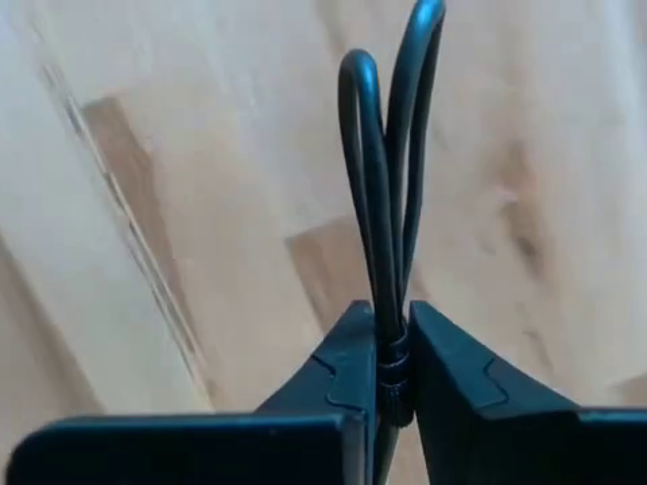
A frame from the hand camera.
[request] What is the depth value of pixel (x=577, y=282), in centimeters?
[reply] 16.0 cm from the camera.
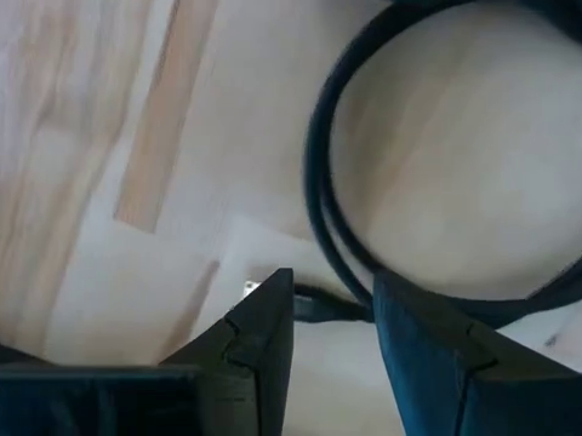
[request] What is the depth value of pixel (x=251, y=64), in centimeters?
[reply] 12.8 cm from the camera.
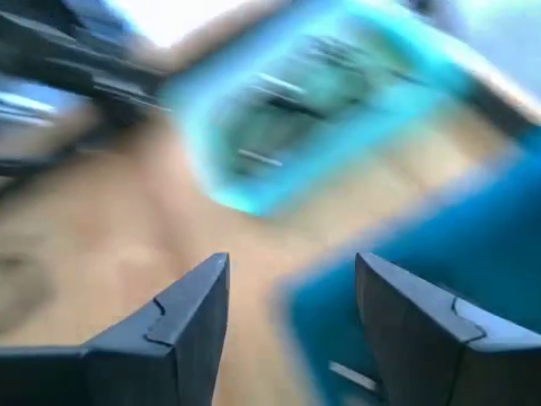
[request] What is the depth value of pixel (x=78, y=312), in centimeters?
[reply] 41.3 cm from the camera.
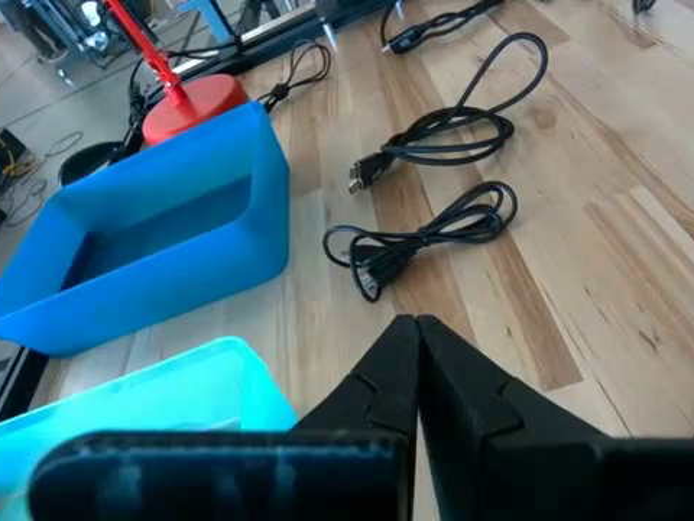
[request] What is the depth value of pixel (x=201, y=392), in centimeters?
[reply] 28.4 cm from the camera.
